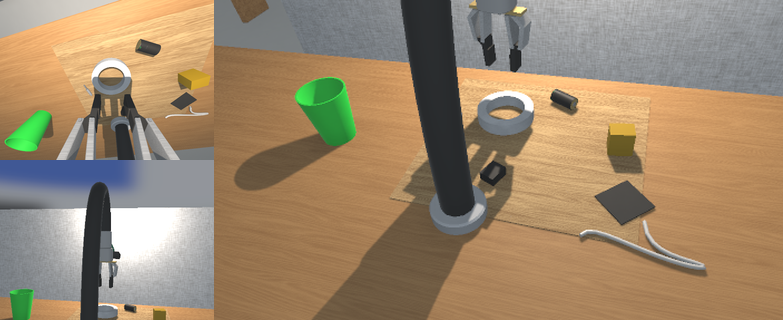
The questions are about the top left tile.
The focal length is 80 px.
Of the cup at column 29, row 132 and the tile at column 183, row 101, the camera is closer to the cup.
In the real scene, the battery at column 148, row 47 and the surface at column 40, row 39 are separated by 0.261 meters, point to point.
The distance from the camera to the plug at column 88, row 91 is 0.275 meters.
In this image, the depth of the block at column 193, row 78 is roughly 0.216 meters.
In the comparison between the battery at column 148, row 47 and the surface at column 25, row 4, the closer to the camera is the battery at column 148, row 47.
